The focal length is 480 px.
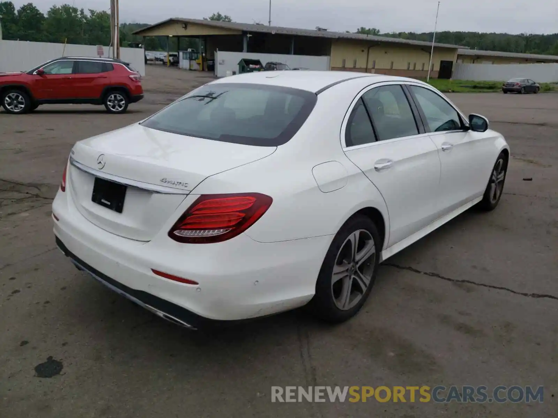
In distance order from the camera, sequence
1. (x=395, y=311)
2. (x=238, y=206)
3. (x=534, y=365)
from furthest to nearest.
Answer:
1. (x=395, y=311)
2. (x=534, y=365)
3. (x=238, y=206)

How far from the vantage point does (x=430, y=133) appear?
4230 millimetres

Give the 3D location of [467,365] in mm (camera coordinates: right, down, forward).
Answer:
(1154, 959, 2922)

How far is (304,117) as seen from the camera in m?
3.12

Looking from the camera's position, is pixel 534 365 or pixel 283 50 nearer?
pixel 534 365

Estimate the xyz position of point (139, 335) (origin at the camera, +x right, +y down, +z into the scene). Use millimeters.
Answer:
(-909, 827, 3115)

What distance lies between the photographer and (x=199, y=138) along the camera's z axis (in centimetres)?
308

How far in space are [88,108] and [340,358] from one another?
52.2 ft

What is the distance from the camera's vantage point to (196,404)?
252 cm

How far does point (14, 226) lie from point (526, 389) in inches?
190

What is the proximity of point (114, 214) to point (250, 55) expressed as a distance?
43267 mm

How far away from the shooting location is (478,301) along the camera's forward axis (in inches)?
147

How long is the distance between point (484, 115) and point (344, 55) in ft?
113

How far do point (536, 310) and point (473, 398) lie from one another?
1326mm

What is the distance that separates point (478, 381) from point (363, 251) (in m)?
1.07

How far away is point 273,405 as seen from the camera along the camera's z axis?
8.36 ft

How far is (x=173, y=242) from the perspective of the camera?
2496 mm

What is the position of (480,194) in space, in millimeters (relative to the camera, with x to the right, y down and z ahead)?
(2284, -160, 5414)

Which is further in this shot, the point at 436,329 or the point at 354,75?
the point at 354,75

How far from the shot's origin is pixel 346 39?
159 ft

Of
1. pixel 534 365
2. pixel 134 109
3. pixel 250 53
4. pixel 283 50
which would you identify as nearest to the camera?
pixel 534 365

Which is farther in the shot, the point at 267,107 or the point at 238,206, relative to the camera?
the point at 267,107

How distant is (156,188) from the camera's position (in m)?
2.54
